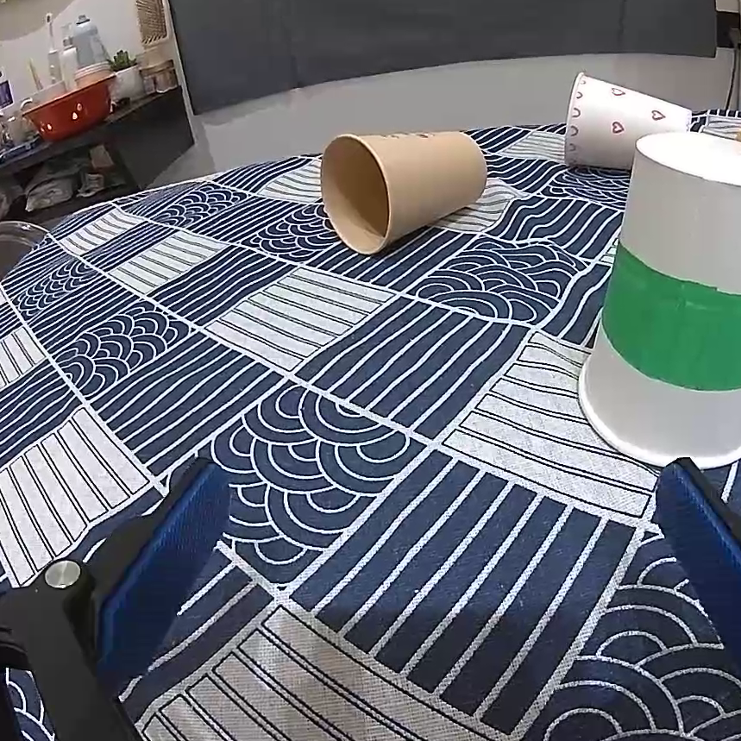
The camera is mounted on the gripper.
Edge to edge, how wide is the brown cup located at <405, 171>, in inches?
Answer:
2.3 in.
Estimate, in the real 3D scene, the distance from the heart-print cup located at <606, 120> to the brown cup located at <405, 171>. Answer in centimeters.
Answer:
16.7 cm.
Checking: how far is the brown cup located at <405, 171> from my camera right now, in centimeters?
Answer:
27.8 cm.
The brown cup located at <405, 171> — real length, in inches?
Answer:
3.9 in.
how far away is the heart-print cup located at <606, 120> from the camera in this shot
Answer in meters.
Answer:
0.350 m.
